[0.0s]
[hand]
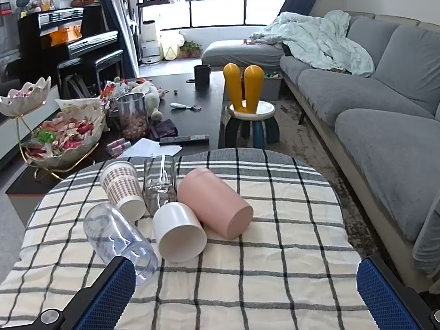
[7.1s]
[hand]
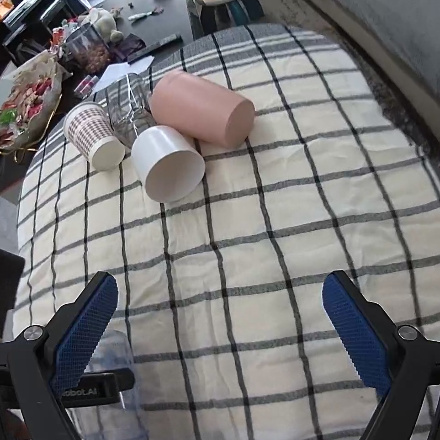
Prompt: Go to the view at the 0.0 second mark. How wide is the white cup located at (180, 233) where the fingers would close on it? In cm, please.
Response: Roughly 6.1 centimeters

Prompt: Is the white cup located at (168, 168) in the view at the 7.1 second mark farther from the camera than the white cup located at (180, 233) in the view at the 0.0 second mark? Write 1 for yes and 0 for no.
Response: 0

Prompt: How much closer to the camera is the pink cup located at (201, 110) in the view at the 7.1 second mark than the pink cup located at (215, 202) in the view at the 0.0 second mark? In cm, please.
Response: 10.1 centimeters

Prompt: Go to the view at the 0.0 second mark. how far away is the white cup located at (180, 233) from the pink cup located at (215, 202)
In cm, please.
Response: Roughly 7.0 centimeters

